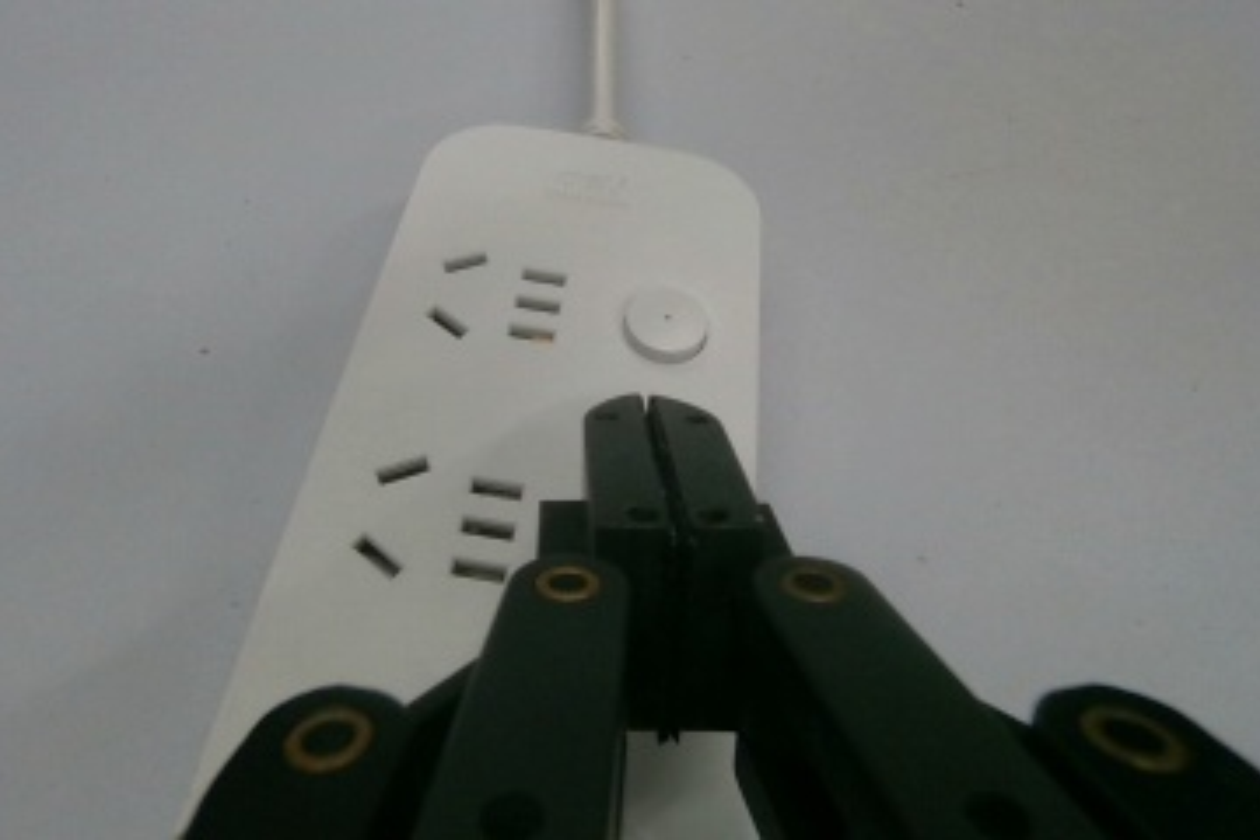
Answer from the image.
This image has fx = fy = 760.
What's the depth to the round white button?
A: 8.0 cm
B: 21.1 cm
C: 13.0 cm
C
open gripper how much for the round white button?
1.5 cm
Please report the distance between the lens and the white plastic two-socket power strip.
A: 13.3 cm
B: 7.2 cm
A
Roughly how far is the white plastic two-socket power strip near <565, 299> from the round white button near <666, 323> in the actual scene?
1.8 cm
